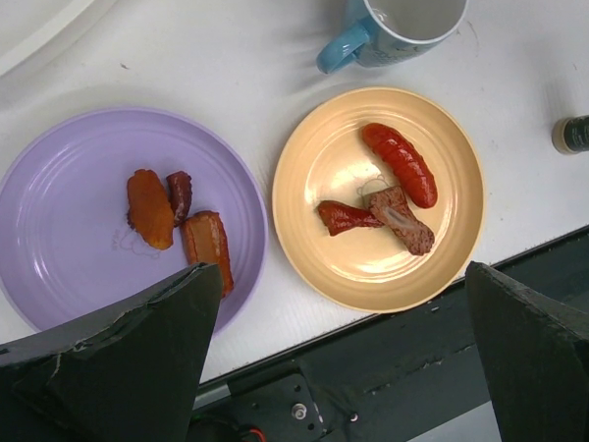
<question>With the gripper at the image centre, which of its sides is more likely to bump the purple plate at (75, 261), right or left?</question>
<answer>left</answer>
<question>If the red sausage at (384, 138) were dragged vertically to the bottom of the photo, would the bottom-right quarter contain it?</question>
<answer>yes</answer>
